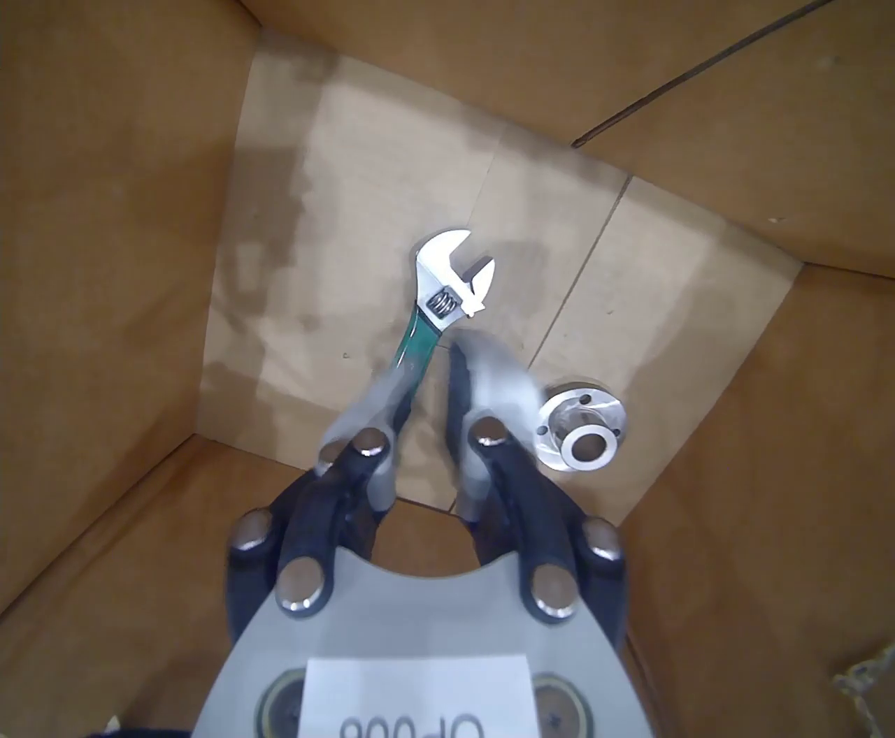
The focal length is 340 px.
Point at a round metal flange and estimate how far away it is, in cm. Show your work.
Position in the image: (582, 421)
Edge pixels: (571, 471), (592, 382)
Apparent size = √((592 − 571)² + (471 − 382)²) = 91 px
True size ≈ 5.1 cm
Distance from the camera = focal length × true size / apparent size = 340 × 5.1 / 91 = 19.1 cm
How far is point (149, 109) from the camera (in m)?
0.10
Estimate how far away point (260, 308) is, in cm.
18.2
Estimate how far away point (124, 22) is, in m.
0.08
